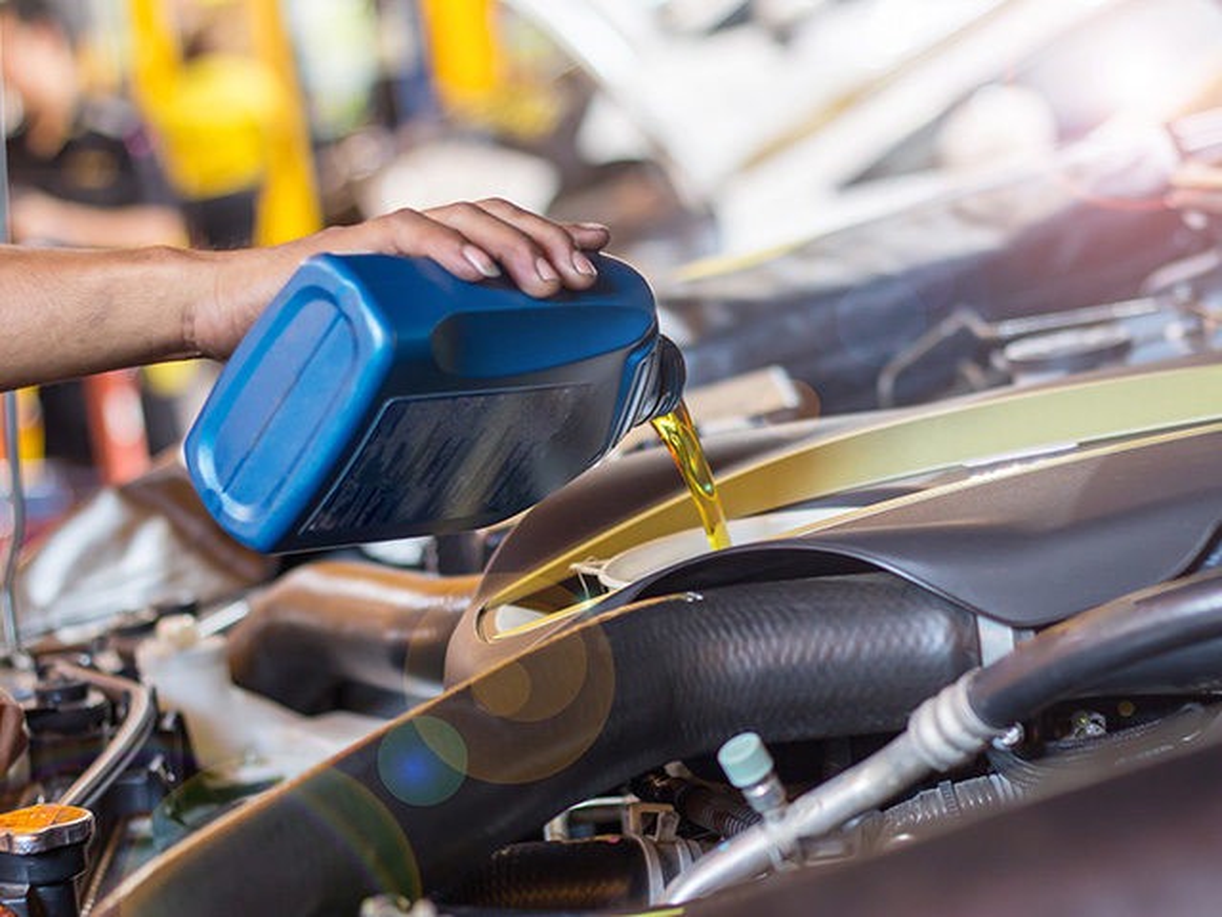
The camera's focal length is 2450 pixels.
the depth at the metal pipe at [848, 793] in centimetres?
93.4
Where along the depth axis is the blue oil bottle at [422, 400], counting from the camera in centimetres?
96.5
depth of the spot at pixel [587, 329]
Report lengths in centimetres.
103.6
